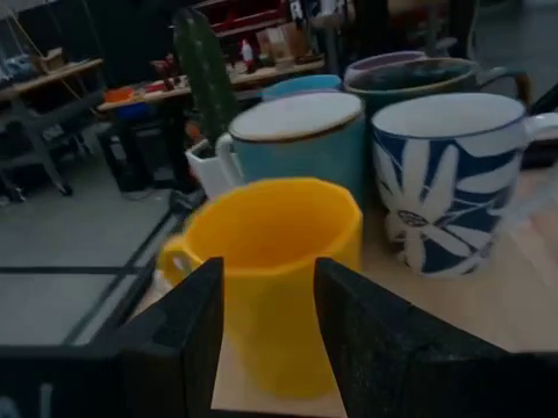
- In the wrist view, how should the gripper be shifted to sit in line with the blue-and-white mug @ x=453, y=138 in cm? Digits only. Count right and up as positive.
= (10.1, 2.5)
- How far ahead along the tool axis is the blue-and-white mug @ x=453, y=138 from the TCP in cm? Digits only.
= 10.2
- The handle @ x=544, y=122 sits on which side of the fingers, left or right?
= right
